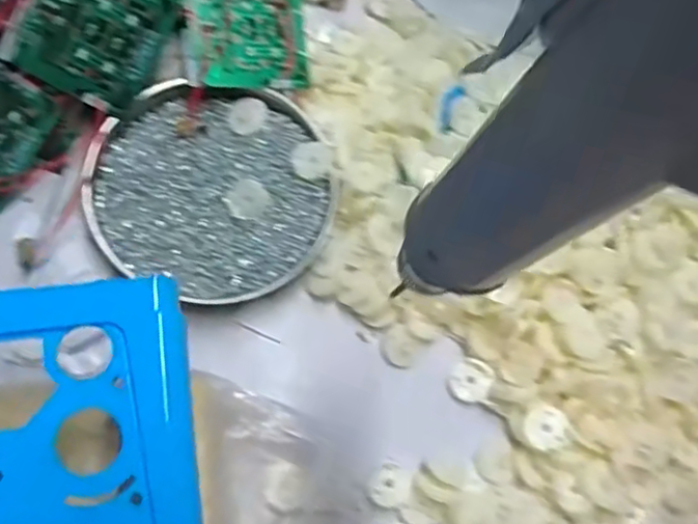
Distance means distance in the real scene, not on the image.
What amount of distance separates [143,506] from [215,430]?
0.08m

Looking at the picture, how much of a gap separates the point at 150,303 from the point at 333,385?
13.3cm

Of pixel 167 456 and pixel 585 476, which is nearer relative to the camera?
pixel 167 456

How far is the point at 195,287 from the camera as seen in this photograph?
377mm

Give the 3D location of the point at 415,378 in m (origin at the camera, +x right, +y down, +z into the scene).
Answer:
(0.036, 0.065, 0.391)

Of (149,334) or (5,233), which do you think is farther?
(5,233)

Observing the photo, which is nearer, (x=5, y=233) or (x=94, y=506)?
(x=94, y=506)

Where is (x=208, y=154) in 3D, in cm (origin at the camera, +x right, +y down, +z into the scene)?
(-8.4, -6.4, 40.6)

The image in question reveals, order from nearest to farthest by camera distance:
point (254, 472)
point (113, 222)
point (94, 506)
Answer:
point (94, 506) → point (254, 472) → point (113, 222)

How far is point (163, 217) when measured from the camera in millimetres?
393

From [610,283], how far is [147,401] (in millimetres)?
252

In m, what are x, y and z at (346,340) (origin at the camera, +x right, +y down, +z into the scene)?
(-0.002, 0.044, 0.390)

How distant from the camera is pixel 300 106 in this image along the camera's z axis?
412mm

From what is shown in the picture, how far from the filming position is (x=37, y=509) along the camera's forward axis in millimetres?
254

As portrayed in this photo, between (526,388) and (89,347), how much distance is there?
8.86 inches

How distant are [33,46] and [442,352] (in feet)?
0.92

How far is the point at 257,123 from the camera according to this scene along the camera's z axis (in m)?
0.41

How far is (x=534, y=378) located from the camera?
0.38 m

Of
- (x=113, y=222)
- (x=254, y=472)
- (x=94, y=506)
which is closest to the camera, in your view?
(x=94, y=506)

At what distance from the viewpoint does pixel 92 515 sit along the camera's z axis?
0.26 meters

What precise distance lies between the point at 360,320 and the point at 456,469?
95 mm

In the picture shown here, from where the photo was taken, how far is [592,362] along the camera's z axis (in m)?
0.38

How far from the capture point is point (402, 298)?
0.40 m
